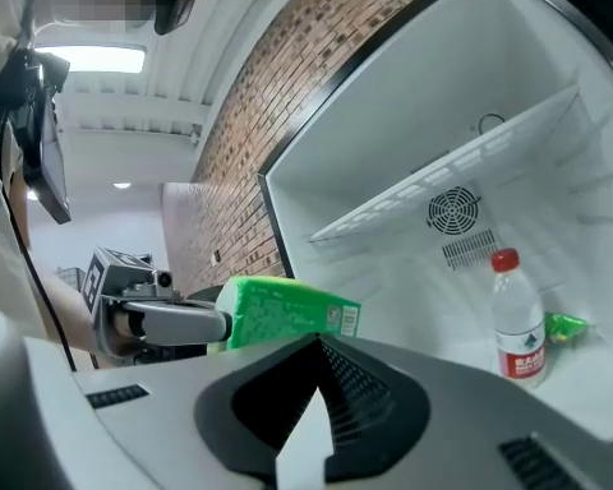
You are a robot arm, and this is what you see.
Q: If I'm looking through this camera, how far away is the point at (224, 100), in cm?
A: approx. 118.3 centimeters
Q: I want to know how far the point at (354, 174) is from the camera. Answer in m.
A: approx. 0.328 meters
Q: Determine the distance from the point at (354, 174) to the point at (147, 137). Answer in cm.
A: approx. 234.2 centimeters
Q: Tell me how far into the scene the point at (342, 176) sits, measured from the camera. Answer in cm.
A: approx. 32.7 centimeters
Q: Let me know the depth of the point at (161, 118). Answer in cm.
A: approx. 129.9 centimeters
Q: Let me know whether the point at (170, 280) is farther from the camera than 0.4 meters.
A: nope
